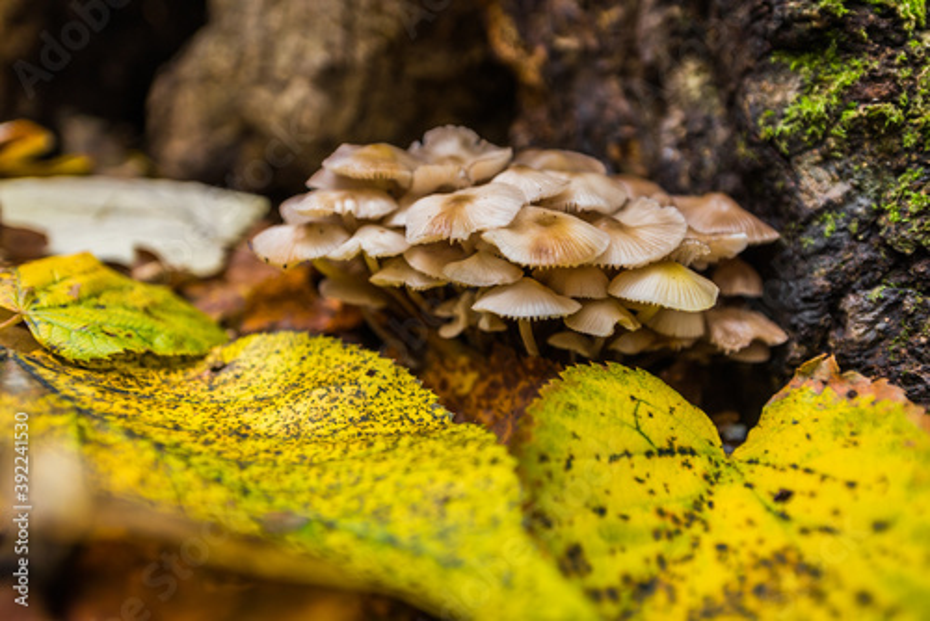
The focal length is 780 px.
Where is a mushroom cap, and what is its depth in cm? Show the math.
Location: (547, 238)
Opposite edges: (482, 235), (609, 242)
Span in pixels = √((609 - 482)² + (242 - 235)²) = 127 px
True span ≈ 2.1 cm
Depth = focal length · true span / span in pixels = 780 · 2.1 / 127 = 12.9 cm
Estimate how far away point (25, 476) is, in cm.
9.9
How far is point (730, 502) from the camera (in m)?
0.109
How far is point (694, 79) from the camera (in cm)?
18.0
